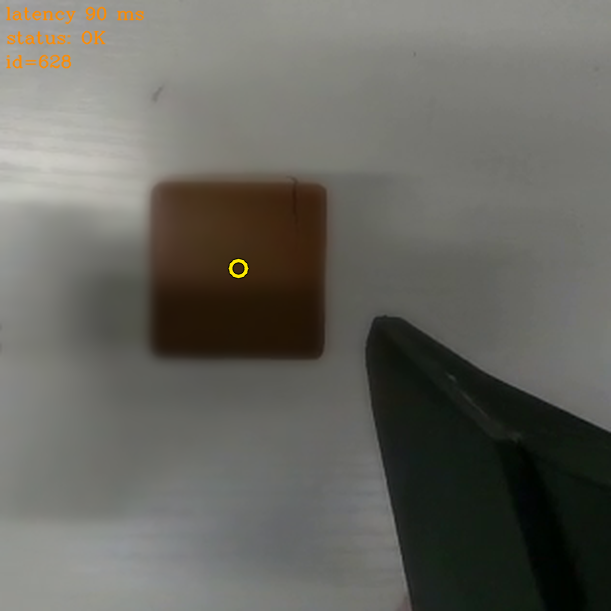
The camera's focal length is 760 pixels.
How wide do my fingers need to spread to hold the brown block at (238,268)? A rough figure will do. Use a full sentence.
Measured across, the brown block at (238,268) comes to 3 cm.
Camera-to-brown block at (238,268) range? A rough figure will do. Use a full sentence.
Relative to the camera, the brown block at (238,268) sits at a depth of 12 cm.
